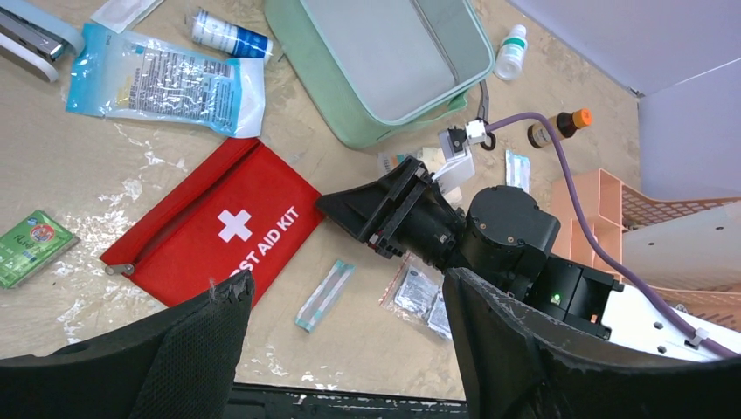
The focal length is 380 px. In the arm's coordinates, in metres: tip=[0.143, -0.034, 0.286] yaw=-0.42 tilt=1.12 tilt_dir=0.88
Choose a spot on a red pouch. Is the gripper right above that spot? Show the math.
Red pouch: pixel (232, 223)
Where the gripper would land: (236, 289)
Gap right in the picture: about -0.011 m
Gap up in the picture: about 0.065 m
Picture right, in the arm's axes = (cos(yaw), sin(yaw)) = (cos(-0.42), sin(-0.42)) = (0.913, -0.408)
Picture up, in the arm's axes = (-sin(yaw), cos(yaw)) = (0.408, 0.913)
Move = gap right * picture right + gap up * picture up = -0.011 * (0.913, -0.408) + 0.065 * (0.408, 0.913) = (0.016, 0.064) m
Goal = tip + move = (0.143, -0.034) + (0.016, 0.064) = (0.159, 0.030) m
Length of the move = sqrt(0.016^2 + 0.064^2) = 0.066 m
Lined up (within 0.02 m)? 0.066 >= 0.02, so no
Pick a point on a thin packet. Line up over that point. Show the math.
Thin packet: pixel (142, 78)
Where the gripper would land: (236, 289)
Gap right in the picture: about -0.107 m
Gap up in the picture: about 0.200 m
Picture right, in the arm's axes = (cos(yaw), sin(yaw)) = (cos(-0.42), sin(-0.42)) = (0.913, -0.408)
Picture up, in the arm's axes = (-sin(yaw), cos(yaw)) = (0.408, 0.913)
Move = gap right * picture right + gap up * picture up = -0.107 * (0.913, -0.408) + 0.200 * (0.408, 0.913) = (-0.016, 0.226) m
Goal = tip + move = (0.143, -0.034) + (-0.016, 0.226) = (0.127, 0.192) m
Length of the move = sqrt((-0.016)^2 + 0.226^2) = 0.227 m
Already lined up (within 0.02 m)? 0.227 >= 0.02, so no
